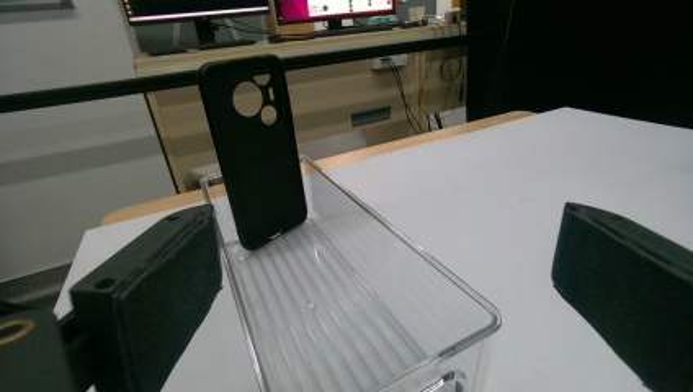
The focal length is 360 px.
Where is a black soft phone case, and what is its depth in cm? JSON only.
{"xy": [259, 71], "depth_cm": 29.8}
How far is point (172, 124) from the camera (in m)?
1.337
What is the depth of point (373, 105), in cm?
166.7
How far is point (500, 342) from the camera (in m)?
0.226
